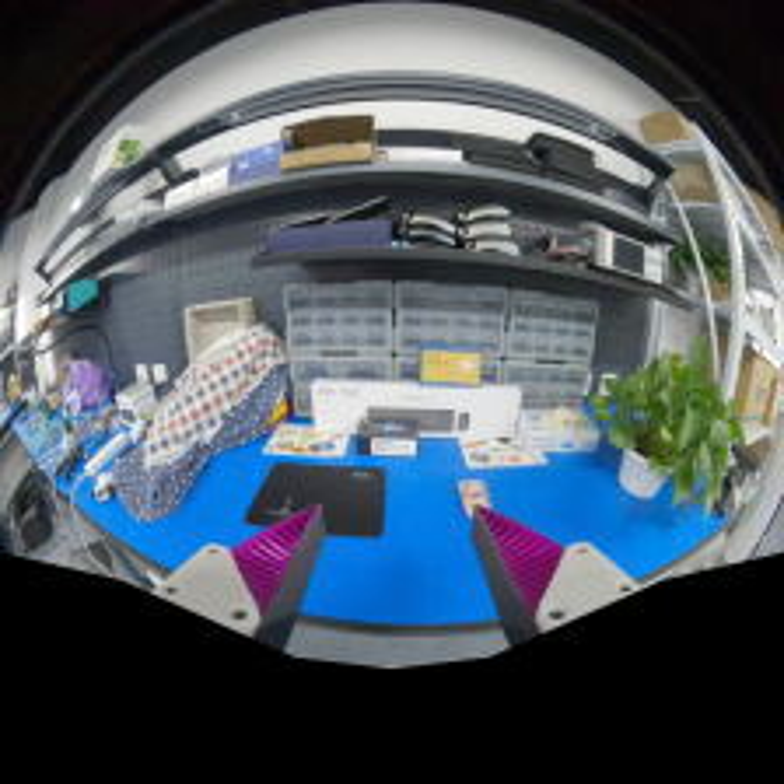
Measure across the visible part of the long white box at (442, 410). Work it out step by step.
True size: about 53.4 cm
Edges: (312, 405), (515, 413)
Size in the image = sqrt((515 - 312)^2 + (413 - 405)^2) = 203 px
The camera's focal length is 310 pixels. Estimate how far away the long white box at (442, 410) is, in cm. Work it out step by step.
Depth = focal length * true size / size in the image = 310 * 53.4 / 203 = 81.5 cm
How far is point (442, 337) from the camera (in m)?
0.767
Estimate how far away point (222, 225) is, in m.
0.810
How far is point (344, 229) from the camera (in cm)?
60.1
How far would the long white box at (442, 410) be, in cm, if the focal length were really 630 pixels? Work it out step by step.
Depth = focal length * true size / size in the image = 630 * 53.4 / 203 = 165.7 cm
